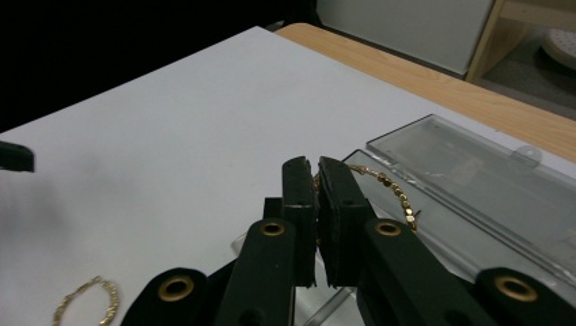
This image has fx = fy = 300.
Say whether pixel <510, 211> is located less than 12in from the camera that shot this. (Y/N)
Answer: Y
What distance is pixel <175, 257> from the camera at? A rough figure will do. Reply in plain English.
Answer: About 9in from the camera.
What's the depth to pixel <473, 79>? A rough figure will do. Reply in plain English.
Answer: I'd say 53in.
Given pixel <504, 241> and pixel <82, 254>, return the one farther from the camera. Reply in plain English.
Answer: The farther one is pixel <82, 254>.
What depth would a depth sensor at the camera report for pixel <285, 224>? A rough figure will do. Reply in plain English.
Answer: Estimated at 3in.
